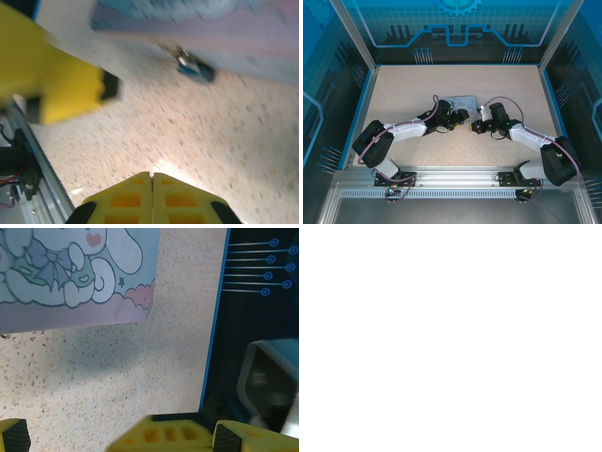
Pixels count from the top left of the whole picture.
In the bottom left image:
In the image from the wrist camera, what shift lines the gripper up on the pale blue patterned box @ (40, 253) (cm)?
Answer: 2.9 cm left, then 6.1 cm up
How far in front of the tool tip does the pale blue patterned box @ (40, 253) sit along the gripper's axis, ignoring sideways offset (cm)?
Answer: 2.5 cm
